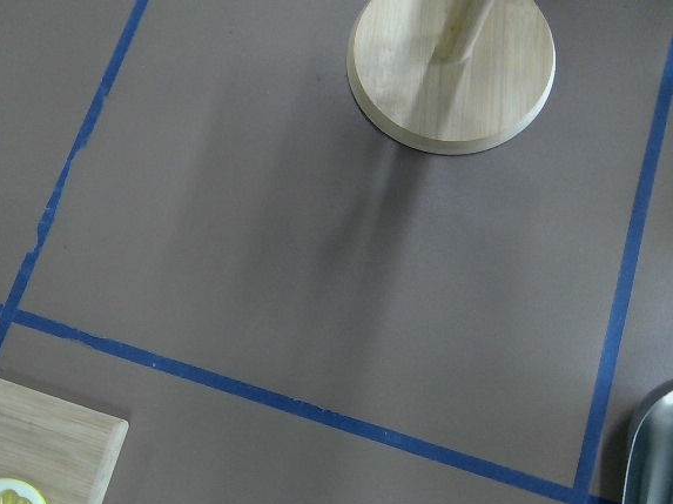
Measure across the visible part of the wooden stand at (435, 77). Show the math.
Real size ≈ 14.5 cm
Edge pixels: (349, 77), (552, 77)
Apparent size = 552 - 349 = 203 px
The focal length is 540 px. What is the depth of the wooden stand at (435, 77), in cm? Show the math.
Depth = focal length · real size / apparent size = 540 · 14.5 / 203 = 38.6 cm
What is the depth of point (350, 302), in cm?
37.4
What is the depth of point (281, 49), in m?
0.41
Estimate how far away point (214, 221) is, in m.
0.39
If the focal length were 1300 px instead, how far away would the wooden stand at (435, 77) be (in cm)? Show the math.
Depth = focal length · real size / apparent size = 1300 · 14.5 / 203 = 92.9 cm
